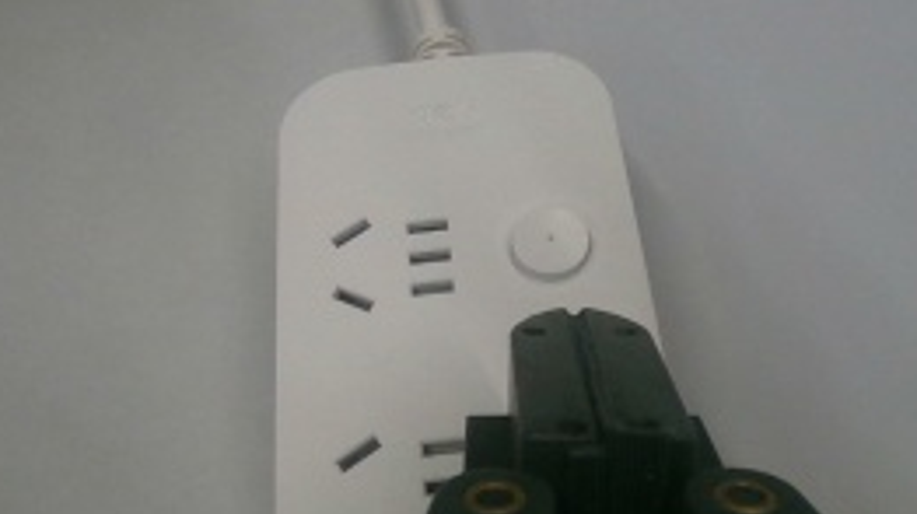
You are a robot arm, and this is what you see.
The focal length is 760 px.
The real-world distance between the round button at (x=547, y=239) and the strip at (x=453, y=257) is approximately 0.7 inches.
